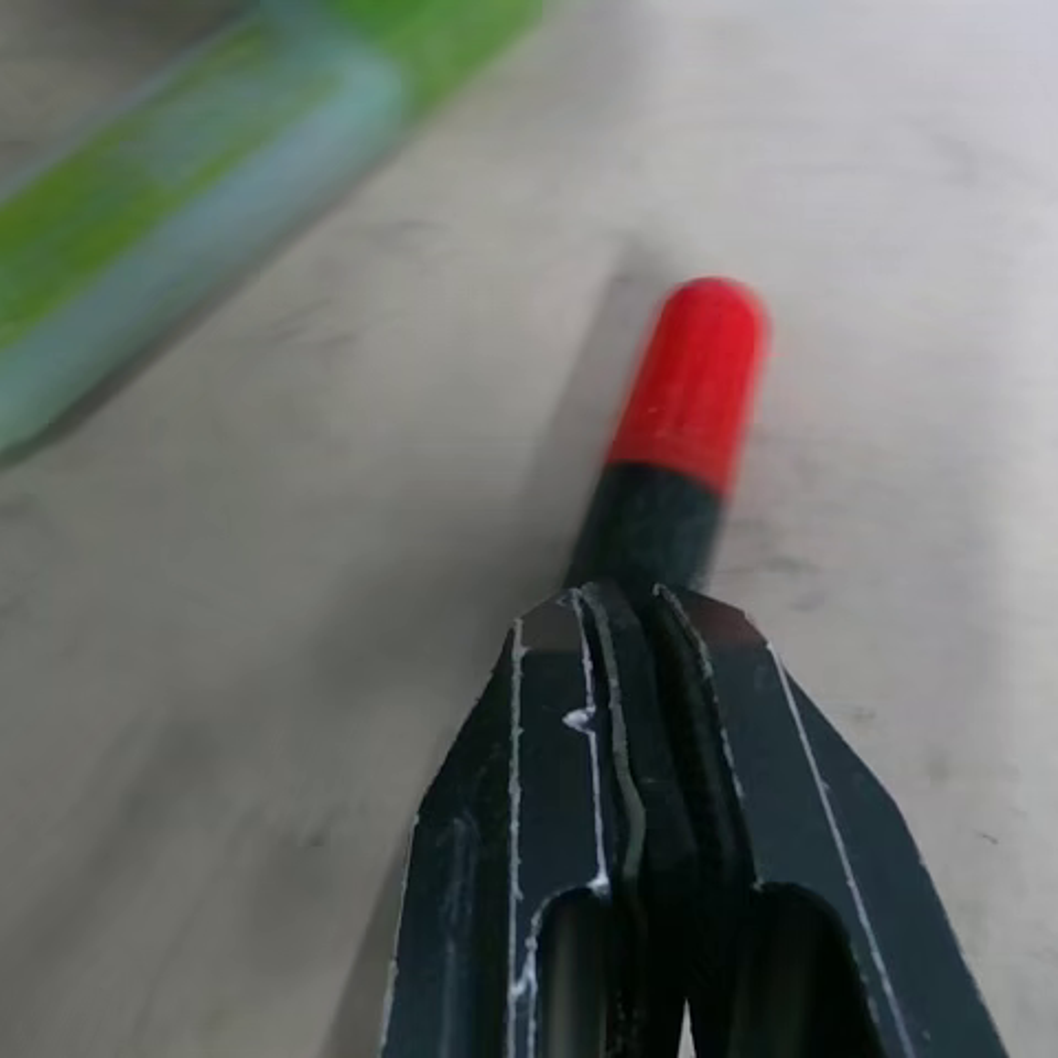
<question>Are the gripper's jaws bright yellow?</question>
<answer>No, they're black.</answer>
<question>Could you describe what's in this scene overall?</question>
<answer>A scuffed black gripper is closed around or near a dark object with a rounded red end, which looks like a marker. It is over a pale grey, slightly smudged surface. A blurry green and pale blue object lies in the upper left.</answer>
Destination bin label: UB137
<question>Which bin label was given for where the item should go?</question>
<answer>UB137</answer>
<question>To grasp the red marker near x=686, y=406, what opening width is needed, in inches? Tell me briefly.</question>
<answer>Side to side, the width of the red marker near x=686, y=406 is about 0.6 inches.</answer>
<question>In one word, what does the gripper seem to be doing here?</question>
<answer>Grasping</answer>
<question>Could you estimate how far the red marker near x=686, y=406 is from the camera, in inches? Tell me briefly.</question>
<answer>Looking through the camera, the red marker near x=686, y=406 is about 4.1 inches away.</answer>
